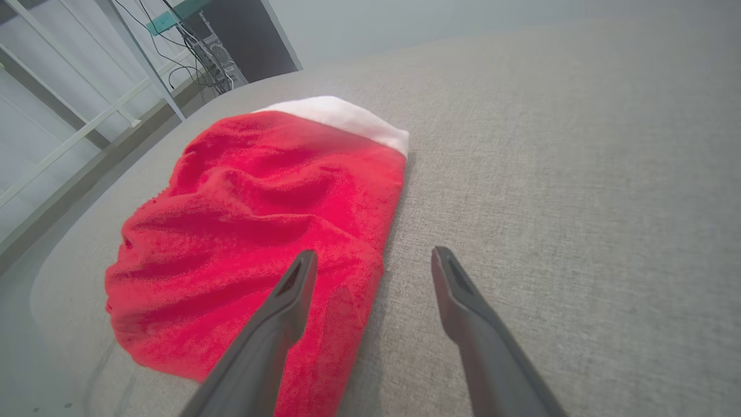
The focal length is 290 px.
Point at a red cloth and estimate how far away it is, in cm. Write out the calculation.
Location: (284, 189)
Endpoints: (149, 201), (378, 282)
Size in the image = √((378 - 149)² + (282 - 201)²) = 243 px
Actual size ≈ 11.9 cm
Depth = focal length · actual size / size in the image = 290 · 11.9 / 243 = 14.2 cm
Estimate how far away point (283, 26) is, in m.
0.722
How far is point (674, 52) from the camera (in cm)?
17.4
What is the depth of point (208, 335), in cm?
12.3
